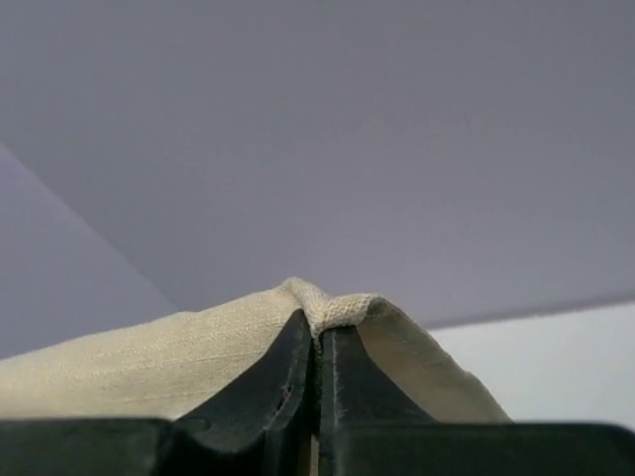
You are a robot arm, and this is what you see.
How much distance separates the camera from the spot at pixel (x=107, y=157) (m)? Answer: Depth: 0.819 m.
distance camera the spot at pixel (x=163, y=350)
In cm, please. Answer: Its depth is about 18.4 cm.
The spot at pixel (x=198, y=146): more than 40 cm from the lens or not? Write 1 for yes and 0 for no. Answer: 1
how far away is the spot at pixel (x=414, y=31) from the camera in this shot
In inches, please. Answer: 22.0 in from the camera.
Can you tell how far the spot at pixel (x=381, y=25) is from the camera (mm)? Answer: Approximately 564 mm.
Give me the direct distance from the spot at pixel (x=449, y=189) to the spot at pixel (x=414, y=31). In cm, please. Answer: About 20.5 cm.
